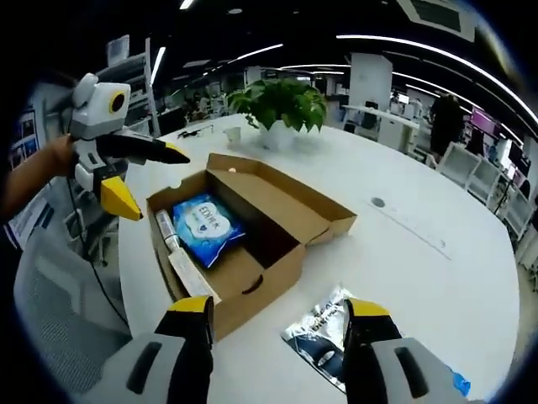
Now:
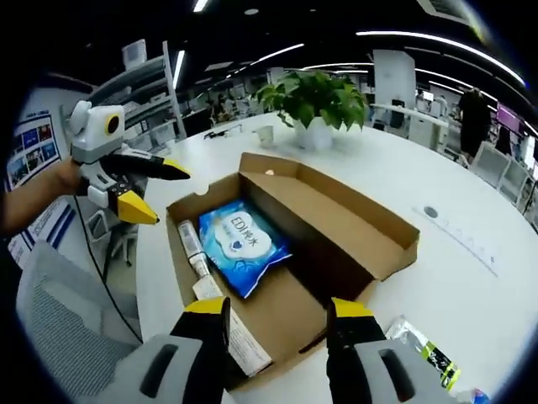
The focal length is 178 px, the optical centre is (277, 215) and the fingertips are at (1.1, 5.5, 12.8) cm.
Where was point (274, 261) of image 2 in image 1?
[231, 238]
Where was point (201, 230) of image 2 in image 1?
[174, 217]
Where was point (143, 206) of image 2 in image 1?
[126, 196]
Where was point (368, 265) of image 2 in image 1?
[296, 234]
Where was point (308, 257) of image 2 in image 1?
[257, 234]
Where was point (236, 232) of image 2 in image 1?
[203, 218]
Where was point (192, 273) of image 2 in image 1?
[167, 250]
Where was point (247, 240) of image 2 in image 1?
[211, 224]
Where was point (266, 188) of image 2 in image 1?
[228, 183]
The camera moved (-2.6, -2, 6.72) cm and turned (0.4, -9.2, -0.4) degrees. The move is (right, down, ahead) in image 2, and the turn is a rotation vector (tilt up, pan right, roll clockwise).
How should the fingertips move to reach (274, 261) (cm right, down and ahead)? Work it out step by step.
Same point in image 1: (231, 238)
Lens distortion: small
Corrected for the turn = (231, 238) rotated by (-0.4, 9.2, 0.4) degrees = (260, 238)
Parallax in y = 238 - 261 = -23 px
Pixels from centre = 238 - 215 = 23 px
Depth = (focal length * move down - pixels from centre * move ahead) / parallax = (178 * (-2) - 23 * 6.72) / (-23) = (-356 - 154.56) / (-23) = -510.56 / (-23) = 22.2 cm
Right of the camera: about -0.3 cm
Down from the camera: about 5.9 cm
Offset = (right, down, depth) - fingertips = (-0.3, 5.9, 22.2) - (1.1, 5.5, 12.8) = (-1.4, 0.4, 9.4) cm
Would closing now pinch that exact spot? no
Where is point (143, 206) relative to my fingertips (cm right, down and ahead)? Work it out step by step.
Same point in image 1: (126, 196)
Lens distortion: too large to triangulate
Depth by eye: about 13.5 cm
Right of the camera: about -12.8 cm
Down from the camera: about -0.9 cm
Offset = (right, down, depth) - fingertips = (-12.8, -0.9, 13.5) - (1.1, 5.5, 12.8) = (-13.9, -6.4, 0.7) cm
Would closing now pinch that exact spot? no
